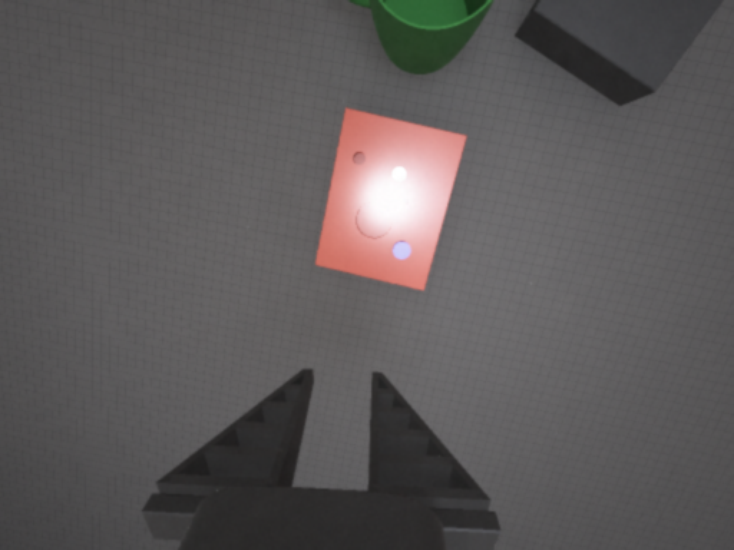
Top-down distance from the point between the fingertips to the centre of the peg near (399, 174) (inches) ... 4.2
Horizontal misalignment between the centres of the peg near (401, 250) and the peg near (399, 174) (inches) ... 2.4
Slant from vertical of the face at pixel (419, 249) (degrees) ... 90
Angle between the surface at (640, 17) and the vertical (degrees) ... 90
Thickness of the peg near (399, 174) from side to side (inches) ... 0.4
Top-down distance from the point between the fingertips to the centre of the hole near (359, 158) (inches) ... 4.6
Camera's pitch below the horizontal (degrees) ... 77
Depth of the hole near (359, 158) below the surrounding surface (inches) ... 0.3
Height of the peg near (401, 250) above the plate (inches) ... 0.3
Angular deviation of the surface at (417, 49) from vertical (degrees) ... 2
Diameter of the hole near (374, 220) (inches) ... 1.2
